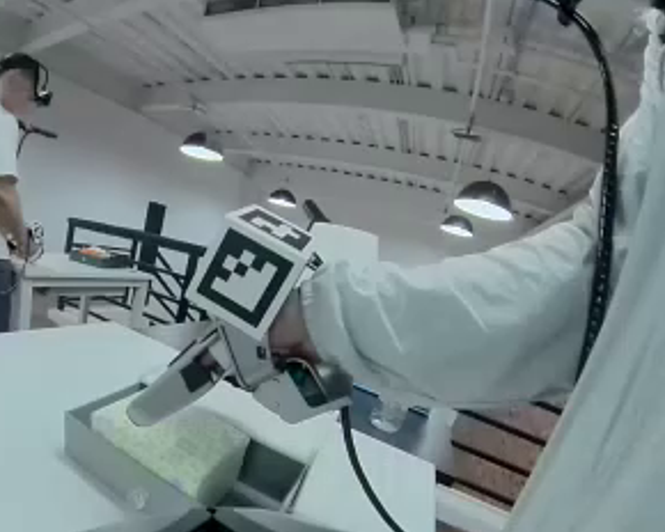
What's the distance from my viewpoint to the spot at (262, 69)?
337.6 cm

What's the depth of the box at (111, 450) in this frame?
23.4 cm

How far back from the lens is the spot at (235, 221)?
22.4 cm

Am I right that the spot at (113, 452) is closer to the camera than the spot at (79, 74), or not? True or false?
true

